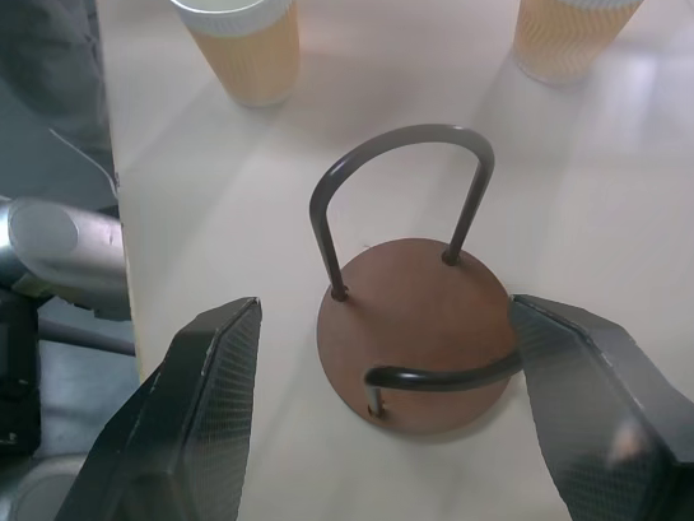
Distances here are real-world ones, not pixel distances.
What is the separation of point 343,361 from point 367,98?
0.172 metres

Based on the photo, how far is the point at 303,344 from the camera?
273 mm

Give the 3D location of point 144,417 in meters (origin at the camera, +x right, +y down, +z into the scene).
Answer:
(-0.026, 0.020, 0.064)

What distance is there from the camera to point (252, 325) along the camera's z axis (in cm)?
9.6

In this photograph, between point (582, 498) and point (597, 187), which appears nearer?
point (582, 498)

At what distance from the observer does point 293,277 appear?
28.9cm

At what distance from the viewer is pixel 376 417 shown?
25.1 cm

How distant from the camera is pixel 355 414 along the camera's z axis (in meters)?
0.258

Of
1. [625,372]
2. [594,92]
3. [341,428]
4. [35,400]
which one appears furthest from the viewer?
[35,400]

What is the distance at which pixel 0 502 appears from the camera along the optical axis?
13.61 inches

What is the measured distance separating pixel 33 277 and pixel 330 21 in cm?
33.0

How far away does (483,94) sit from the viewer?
0.326 meters

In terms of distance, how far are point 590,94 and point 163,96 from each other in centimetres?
28.0

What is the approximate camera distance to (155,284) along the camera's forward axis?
0.294 metres

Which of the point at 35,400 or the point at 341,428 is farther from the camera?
the point at 35,400

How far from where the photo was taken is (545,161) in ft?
1.007

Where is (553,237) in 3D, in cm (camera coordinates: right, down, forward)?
(11.7, -1.3, 28.8)

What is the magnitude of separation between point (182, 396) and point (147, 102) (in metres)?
0.322

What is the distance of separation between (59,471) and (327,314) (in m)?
0.254

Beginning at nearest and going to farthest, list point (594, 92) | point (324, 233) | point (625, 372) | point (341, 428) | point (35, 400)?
point (625, 372)
point (324, 233)
point (341, 428)
point (594, 92)
point (35, 400)

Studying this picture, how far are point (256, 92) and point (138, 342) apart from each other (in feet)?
0.552

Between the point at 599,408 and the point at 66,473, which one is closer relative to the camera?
the point at 599,408

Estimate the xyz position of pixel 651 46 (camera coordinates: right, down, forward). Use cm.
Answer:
(19.9, -14.0, 33.2)
